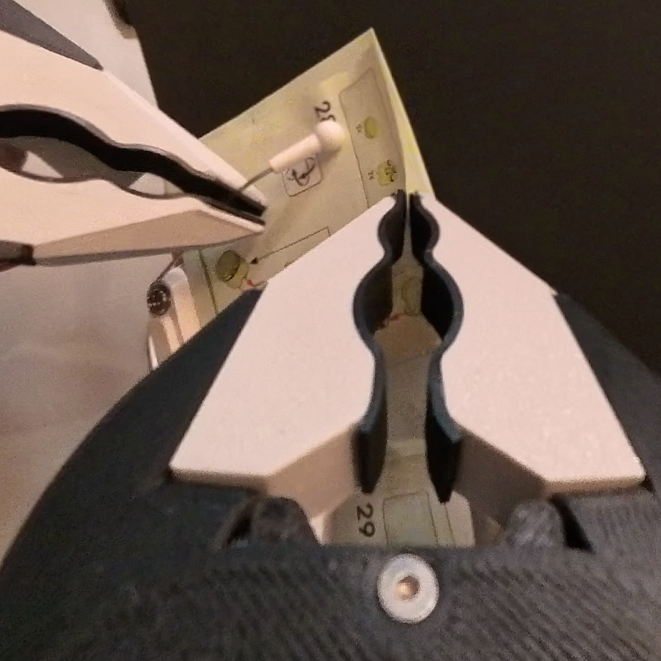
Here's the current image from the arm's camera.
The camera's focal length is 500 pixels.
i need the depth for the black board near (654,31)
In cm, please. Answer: 10.4 cm, roughly.
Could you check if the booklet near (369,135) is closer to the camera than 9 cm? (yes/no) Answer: No.
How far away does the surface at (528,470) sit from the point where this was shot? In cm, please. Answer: I'd estimate 6.5 cm.
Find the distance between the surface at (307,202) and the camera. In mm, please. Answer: It's 172 mm away.
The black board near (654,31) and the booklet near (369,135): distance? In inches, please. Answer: The distance is about 3.4 in.
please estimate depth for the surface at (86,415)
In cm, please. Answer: Maybe 31.8 cm.
